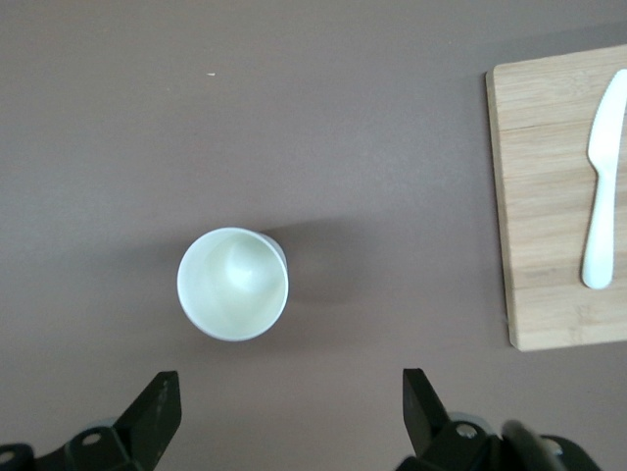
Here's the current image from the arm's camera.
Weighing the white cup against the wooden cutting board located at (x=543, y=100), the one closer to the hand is the white cup.
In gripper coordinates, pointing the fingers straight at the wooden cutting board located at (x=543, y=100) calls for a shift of 194 mm to the right and 152 mm up.
